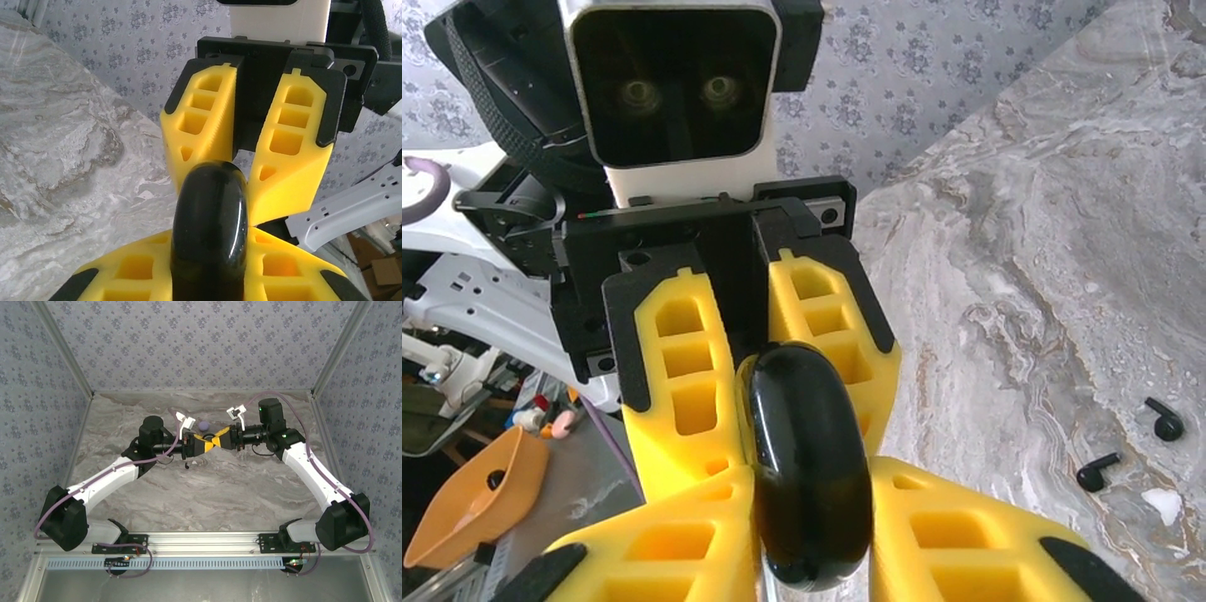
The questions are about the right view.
To center on the earbuds seen at (x=1101, y=471), the arm must translate right.
Looking down the gripper's axis, the fingertips are behind the earbuds seen at (x=1101, y=471) by 17.7 cm.
